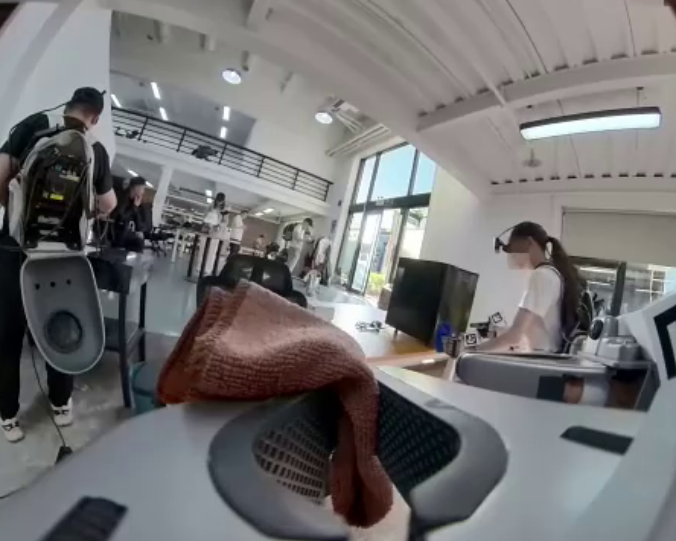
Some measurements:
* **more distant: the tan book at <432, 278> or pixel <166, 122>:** Not in view
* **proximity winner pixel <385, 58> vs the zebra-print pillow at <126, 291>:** Not in this picture
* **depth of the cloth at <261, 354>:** 0.08 m
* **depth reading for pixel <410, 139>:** 2.30 m
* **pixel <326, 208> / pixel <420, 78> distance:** 6.00 m
